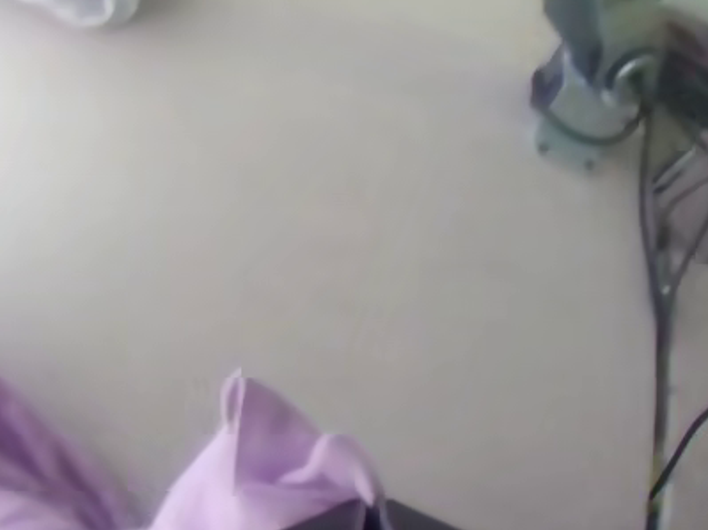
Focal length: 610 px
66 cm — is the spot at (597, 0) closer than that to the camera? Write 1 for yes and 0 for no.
1
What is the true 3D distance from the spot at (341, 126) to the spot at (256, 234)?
The spot at (256, 234) lies at a distance from the spot at (341, 126) of about 10.5 cm.
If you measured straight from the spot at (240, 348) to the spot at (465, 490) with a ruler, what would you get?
The Euclidean distance from the spot at (240, 348) to the spot at (465, 490) measures 14.8 cm.
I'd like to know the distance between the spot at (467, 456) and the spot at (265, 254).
distance from the spot at (467, 456) to the spot at (265, 254) is roughly 16.6 cm
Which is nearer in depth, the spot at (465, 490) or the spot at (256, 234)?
Of the spot at (465, 490) and the spot at (256, 234), nearest the camera position is the spot at (465, 490).
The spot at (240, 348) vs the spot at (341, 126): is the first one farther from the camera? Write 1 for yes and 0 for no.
0
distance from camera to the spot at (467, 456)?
From where the picture was taken, the spot at (467, 456) is about 32.7 cm away.
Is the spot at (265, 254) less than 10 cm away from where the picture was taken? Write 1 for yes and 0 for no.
0
